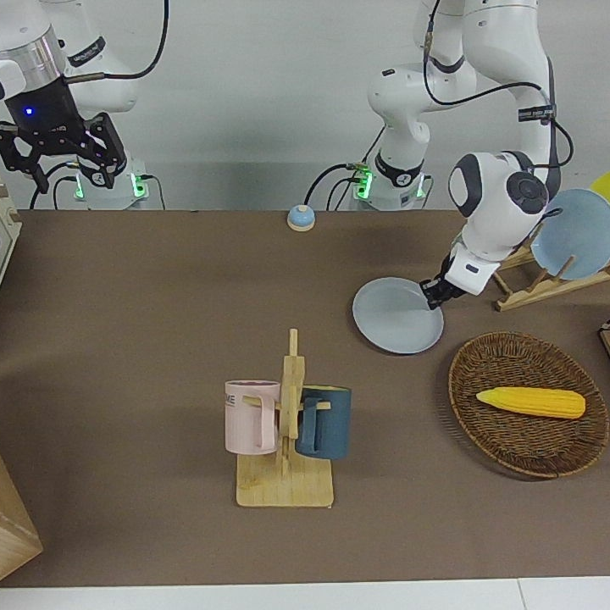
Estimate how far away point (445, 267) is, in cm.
96.6
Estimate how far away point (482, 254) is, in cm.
86.9
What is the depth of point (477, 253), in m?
0.87
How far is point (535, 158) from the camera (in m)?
0.87
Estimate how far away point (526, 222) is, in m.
0.79
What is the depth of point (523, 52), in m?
0.81
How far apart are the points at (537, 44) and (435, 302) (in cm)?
48.1
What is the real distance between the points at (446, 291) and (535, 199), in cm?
26.3
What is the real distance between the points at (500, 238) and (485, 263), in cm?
6.7
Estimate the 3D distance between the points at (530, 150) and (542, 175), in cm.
5.5
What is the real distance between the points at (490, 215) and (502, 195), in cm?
3.7
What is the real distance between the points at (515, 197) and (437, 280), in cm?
24.7
